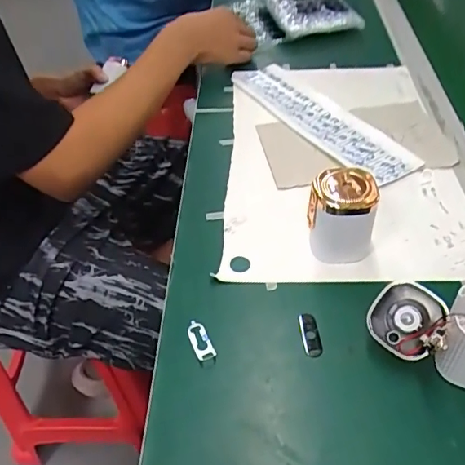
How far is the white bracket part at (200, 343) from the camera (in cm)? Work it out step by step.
Edges: (191, 320), (209, 360)
Actual size ≈ 3.6 cm
Size in the image = √((209 − 191)² + (360 − 320)²) = 44 px
Focal length ≈ 500 px
Depth = focal length × actual size / size in the image = 500 × 3.6 / 44 = 40.9 cm
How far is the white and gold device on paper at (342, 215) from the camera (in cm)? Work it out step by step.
Edges: (342, 167), (342, 263)
Actual size ≈ 8.9 cm
Size in the image = 263 − 167 = 96 px
Depth = focal length × actual size / size in the image = 500 × 8.9 / 96 = 46.4 cm
